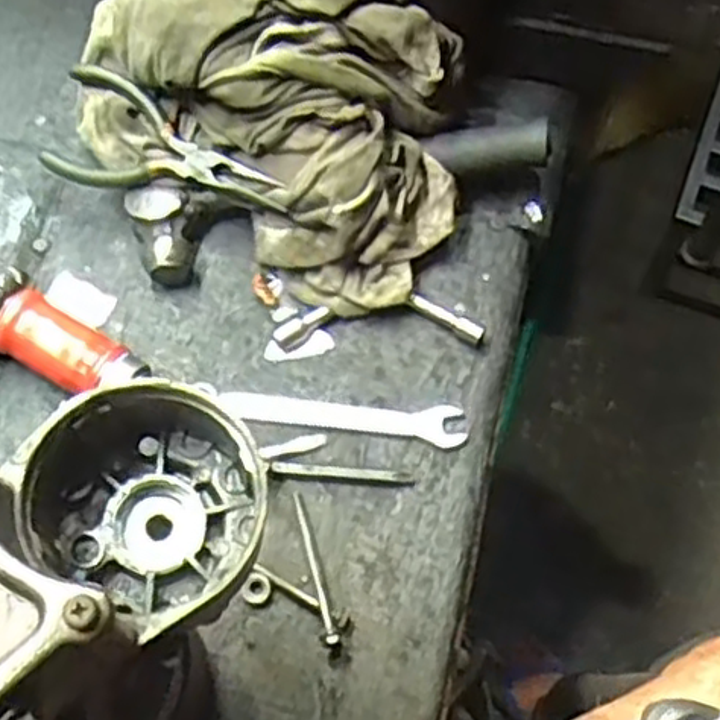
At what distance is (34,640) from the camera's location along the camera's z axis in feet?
0.731

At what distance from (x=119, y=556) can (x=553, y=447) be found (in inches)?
46.98

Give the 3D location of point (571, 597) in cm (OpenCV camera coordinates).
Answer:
(30.1, 34.0, 132.8)

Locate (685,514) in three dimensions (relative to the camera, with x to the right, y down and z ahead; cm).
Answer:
(49.4, 23.5, 142.5)

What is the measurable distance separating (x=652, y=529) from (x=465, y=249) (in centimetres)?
96.2

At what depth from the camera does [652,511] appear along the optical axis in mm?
1422

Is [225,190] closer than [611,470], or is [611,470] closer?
[225,190]

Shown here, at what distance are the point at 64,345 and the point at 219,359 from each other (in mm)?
88

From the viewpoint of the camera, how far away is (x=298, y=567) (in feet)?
1.639

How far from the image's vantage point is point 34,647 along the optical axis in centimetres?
22.1

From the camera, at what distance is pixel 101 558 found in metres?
0.325

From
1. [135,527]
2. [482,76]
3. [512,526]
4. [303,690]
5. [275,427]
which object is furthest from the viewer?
[512,526]

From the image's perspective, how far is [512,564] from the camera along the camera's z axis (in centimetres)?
134.1

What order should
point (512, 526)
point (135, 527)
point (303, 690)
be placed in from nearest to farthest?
point (135, 527) → point (303, 690) → point (512, 526)

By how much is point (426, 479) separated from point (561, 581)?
0.892m

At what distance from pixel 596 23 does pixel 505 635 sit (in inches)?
36.37

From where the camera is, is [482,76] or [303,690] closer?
[303,690]

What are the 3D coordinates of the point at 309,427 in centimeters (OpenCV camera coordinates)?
(-2.9, 3.8, 52.6)

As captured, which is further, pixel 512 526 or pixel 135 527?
pixel 512 526

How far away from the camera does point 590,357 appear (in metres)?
1.533

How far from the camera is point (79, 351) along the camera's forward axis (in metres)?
0.508

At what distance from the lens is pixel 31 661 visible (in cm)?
22.0

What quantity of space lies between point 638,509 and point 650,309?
14.10 inches
